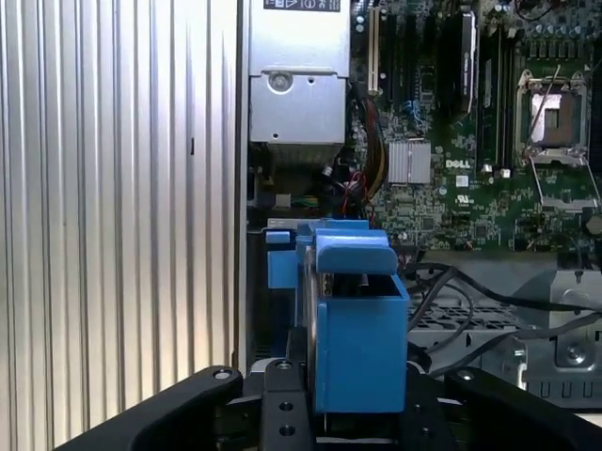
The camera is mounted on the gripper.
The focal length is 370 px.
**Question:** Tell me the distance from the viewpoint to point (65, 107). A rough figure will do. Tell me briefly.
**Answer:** The range from the camera to point (65, 107) is 16 in.

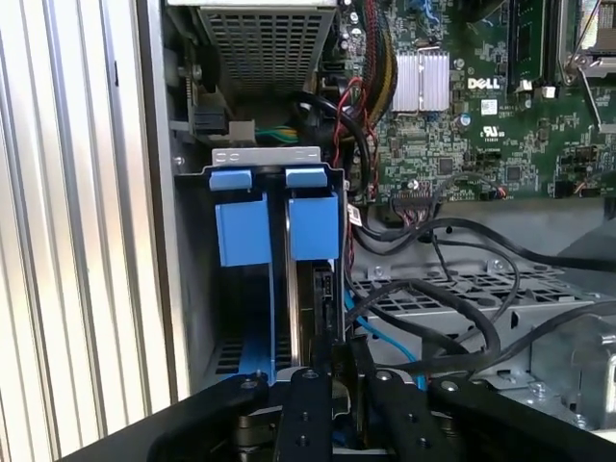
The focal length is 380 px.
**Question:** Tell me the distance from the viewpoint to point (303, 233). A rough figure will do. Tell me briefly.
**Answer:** The range from the camera to point (303, 233) is 6 in.

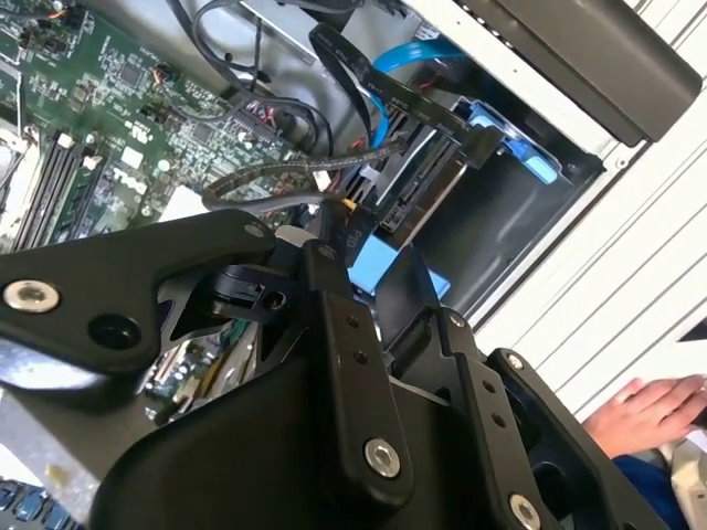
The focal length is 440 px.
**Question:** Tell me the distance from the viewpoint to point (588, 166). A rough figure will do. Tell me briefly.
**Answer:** The range from the camera to point (588, 166) is 8 in.

